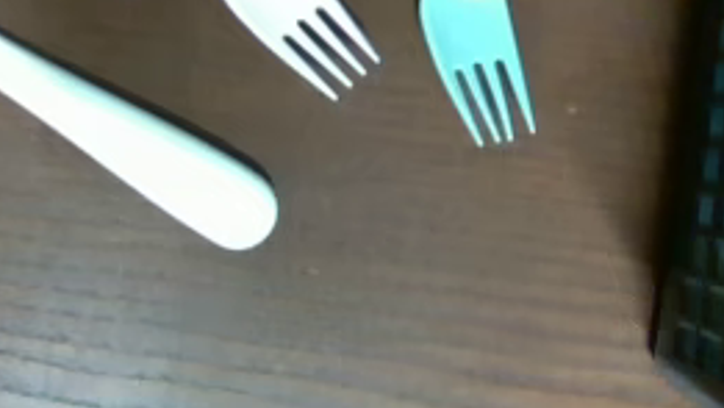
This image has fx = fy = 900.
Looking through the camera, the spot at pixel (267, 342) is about 0.258 m away.
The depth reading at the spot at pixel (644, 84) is 0.278 m.
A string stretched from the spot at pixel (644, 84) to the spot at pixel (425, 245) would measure 0.082 m.
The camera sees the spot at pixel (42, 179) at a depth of 0.242 m.
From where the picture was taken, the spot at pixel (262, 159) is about 0.255 m away.
